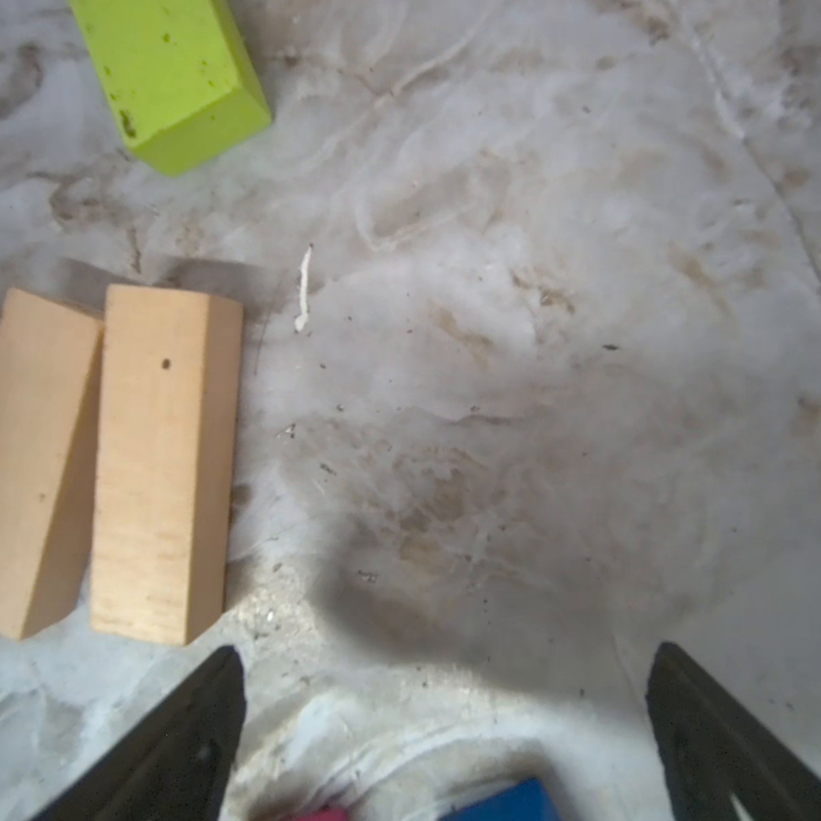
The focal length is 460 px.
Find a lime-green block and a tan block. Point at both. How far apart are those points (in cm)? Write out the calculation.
Lime-green block: pixel (167, 53), depth ≈ 9.8 cm
Tan block: pixel (172, 352), depth ≈ 10.1 cm
Offset in the image plane ≈ 5.9 cm
Depth offset = 10.1 - 9.8 = 0.3 cm
Total distance = sqrt(offset in the image plane^2 + depth offset^2) = sqrt(5.9^2 + 0.3^2) = 5.9 cm
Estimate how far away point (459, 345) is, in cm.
10.9
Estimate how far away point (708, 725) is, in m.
0.073
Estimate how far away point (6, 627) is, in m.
0.110
